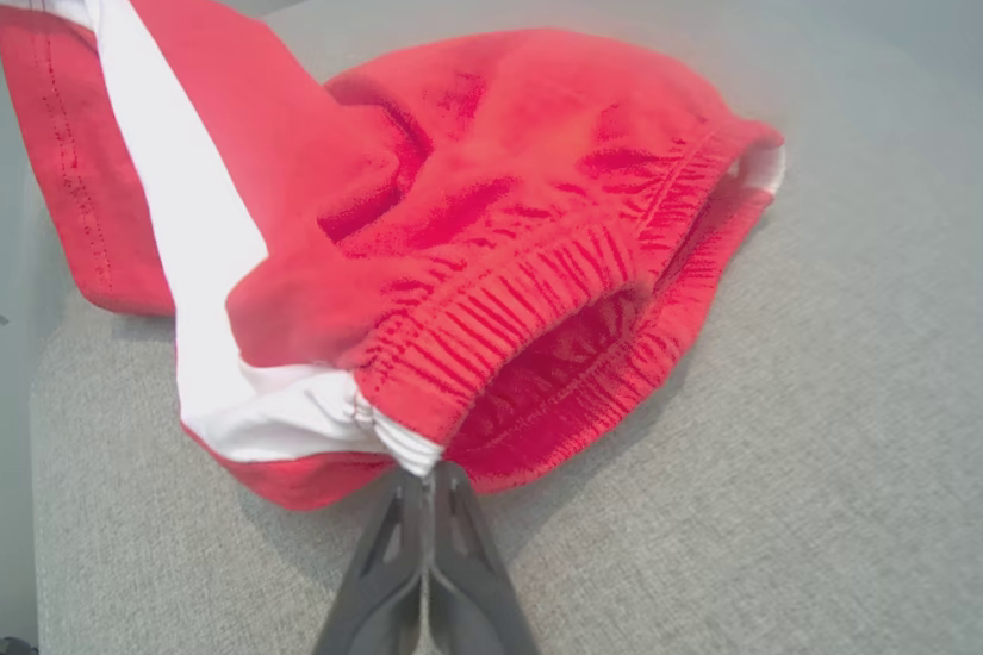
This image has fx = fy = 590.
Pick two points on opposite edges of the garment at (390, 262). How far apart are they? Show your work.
Actual span ≈ 23.8 cm
Edge pixels: (48, 204), (703, 316)
Span in pixels = sqrt((703 - 48)^2 + (316 - 204)^2) = 665 px
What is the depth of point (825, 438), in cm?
15.8
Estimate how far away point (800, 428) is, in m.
0.161
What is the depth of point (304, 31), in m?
0.427
